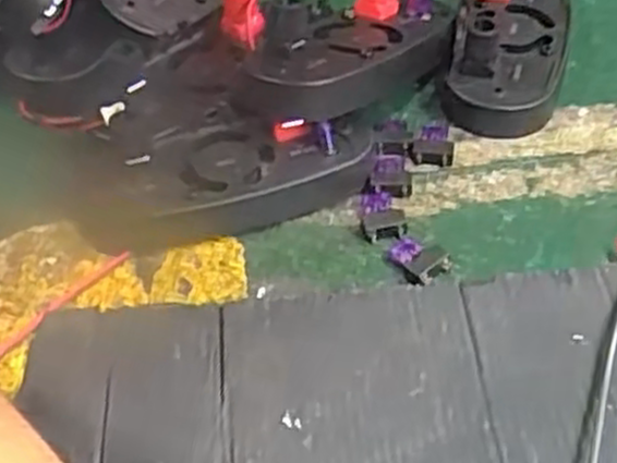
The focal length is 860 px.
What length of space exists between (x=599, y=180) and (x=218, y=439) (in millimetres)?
178

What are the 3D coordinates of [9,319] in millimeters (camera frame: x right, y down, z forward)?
(-104, 31, 302)

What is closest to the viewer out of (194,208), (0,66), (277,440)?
(277,440)

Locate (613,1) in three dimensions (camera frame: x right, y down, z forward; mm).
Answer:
(150, -113, 421)

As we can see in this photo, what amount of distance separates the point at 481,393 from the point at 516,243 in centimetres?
6.8

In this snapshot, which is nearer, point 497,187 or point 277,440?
point 277,440

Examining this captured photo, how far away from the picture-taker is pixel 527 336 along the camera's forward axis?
0.275 meters

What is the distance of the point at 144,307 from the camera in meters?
0.301

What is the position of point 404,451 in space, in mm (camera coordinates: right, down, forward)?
(29, 67, 256)

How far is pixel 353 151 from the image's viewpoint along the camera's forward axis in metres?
0.327

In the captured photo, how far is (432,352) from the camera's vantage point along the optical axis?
0.278m

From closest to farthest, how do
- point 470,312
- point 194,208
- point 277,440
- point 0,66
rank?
point 277,440
point 470,312
point 194,208
point 0,66

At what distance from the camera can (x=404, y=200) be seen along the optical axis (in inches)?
12.92

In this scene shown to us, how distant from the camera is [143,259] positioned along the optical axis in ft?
1.038

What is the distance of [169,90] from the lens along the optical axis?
1.196 ft

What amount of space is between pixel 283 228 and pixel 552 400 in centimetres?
11.8

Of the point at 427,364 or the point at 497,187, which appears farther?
the point at 497,187

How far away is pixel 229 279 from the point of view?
0.311m

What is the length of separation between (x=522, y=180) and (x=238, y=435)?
153mm

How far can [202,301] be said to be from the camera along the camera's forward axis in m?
0.303

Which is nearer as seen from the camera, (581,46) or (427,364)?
(427,364)

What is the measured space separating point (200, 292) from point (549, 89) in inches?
6.43

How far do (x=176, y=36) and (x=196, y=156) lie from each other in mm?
77
